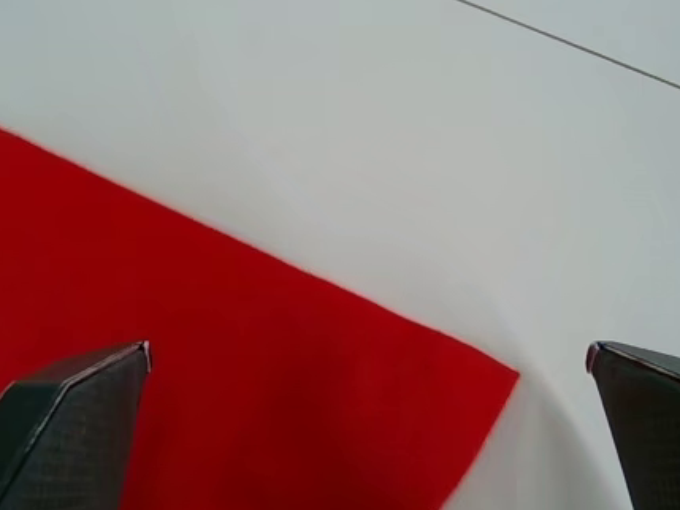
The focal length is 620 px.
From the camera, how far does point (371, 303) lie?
4.95 inches

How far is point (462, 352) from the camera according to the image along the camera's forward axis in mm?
119

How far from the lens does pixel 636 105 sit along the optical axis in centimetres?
15.2

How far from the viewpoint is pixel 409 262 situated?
0.429ft

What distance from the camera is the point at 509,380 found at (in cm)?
11.6

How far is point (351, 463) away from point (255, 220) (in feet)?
0.193

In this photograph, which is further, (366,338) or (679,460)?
(366,338)

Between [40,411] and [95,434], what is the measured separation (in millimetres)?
12

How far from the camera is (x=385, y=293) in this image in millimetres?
127

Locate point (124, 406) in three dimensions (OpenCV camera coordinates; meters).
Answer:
(-0.030, 0.021, 0.086)

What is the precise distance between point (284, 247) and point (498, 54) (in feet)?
0.258

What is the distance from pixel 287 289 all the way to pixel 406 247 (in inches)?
1.05

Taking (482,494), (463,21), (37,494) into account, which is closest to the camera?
(37,494)

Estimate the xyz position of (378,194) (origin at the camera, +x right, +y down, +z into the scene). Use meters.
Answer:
(0.009, -0.014, 0.142)

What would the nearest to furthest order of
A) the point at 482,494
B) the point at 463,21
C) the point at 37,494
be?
the point at 37,494, the point at 482,494, the point at 463,21

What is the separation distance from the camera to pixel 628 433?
0.087 metres

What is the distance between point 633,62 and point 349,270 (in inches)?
3.65

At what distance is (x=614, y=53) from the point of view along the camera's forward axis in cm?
16.1

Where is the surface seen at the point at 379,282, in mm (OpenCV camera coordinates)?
(8, 6, 128)

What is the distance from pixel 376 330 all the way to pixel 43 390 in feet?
0.220

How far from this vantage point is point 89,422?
0.241ft

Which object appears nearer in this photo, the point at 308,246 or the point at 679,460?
the point at 679,460
